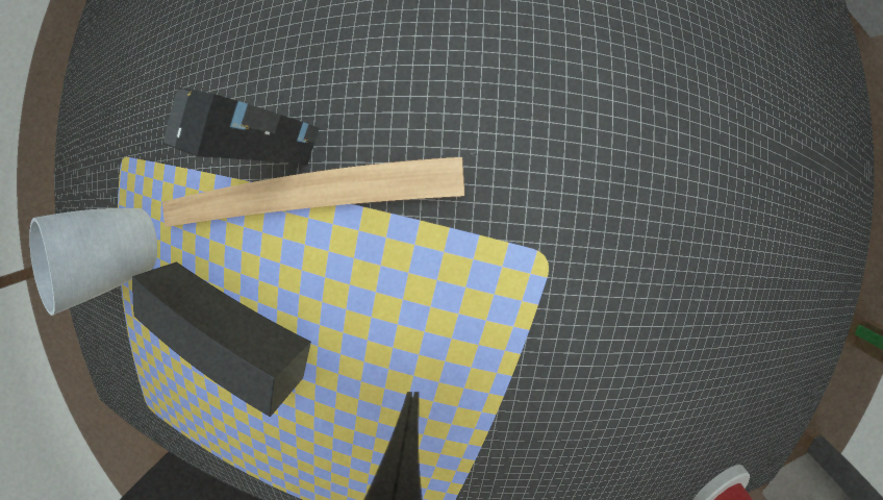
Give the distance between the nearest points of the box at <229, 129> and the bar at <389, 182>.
0.6 cm
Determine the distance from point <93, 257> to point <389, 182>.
24.6 cm
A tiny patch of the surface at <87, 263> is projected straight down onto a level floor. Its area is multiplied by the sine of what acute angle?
2°
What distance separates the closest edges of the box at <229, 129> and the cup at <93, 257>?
15.8 cm
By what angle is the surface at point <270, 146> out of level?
90°
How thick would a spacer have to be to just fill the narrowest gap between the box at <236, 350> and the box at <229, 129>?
11.9 cm
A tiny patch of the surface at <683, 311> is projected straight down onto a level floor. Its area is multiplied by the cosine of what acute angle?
0°
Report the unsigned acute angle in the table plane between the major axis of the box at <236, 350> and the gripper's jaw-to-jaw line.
22°
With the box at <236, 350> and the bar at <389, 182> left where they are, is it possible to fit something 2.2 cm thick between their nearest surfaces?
yep
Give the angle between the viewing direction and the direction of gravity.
12°
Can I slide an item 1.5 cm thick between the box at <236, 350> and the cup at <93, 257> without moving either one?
yep
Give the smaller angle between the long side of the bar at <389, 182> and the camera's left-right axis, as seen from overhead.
4°
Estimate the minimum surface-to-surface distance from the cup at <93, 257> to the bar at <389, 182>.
3.2 cm
